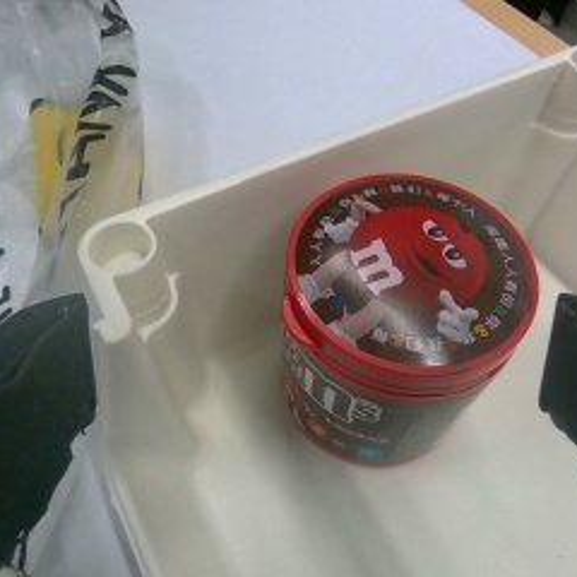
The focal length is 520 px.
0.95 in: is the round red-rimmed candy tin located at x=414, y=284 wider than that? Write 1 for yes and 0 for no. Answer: 1
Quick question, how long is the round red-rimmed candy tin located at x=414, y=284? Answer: 8.6 cm
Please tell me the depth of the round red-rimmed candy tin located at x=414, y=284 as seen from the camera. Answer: 12.7 cm
